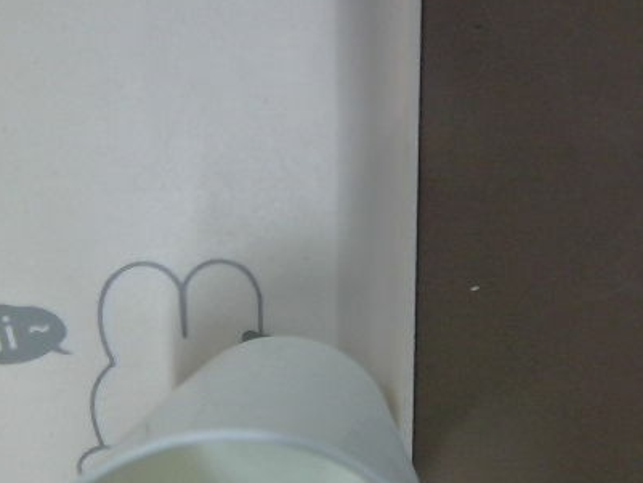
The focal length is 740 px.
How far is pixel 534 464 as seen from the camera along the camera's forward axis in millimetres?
205

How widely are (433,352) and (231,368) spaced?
0.060 meters

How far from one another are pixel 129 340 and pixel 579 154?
0.414 ft

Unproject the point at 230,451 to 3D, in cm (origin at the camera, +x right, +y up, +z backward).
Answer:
(-2.5, -5.7, -20.3)

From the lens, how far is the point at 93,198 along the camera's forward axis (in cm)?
19.0

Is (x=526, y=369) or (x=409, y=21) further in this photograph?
(x=526, y=369)

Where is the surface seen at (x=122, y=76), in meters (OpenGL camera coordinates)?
(-0.047, 0.039, -0.184)

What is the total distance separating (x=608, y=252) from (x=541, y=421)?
5.1 centimetres

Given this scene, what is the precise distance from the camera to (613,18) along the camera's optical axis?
18.2 centimetres

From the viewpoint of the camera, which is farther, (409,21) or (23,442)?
(23,442)

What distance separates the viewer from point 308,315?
0.640 feet

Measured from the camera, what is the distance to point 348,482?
0.201 meters

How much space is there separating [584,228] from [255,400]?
0.102m

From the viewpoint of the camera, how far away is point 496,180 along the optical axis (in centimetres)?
19.0

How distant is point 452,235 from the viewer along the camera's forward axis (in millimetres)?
193

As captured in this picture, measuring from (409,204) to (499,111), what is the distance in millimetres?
33

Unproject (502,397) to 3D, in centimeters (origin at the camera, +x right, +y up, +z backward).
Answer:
(5.0, -4.3, -20.1)

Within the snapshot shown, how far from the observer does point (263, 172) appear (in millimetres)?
188

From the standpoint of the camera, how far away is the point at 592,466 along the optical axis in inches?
8.08

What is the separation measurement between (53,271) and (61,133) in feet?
0.114
